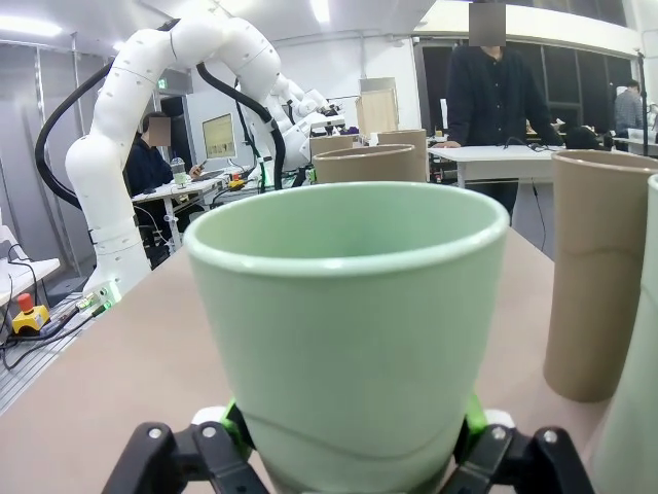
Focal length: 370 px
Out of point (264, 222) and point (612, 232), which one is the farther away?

point (612, 232)

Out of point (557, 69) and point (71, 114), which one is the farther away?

point (557, 69)

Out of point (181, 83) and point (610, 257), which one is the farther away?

point (181, 83)

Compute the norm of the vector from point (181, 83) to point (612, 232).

643.2 cm

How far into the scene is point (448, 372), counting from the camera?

7.0 cm

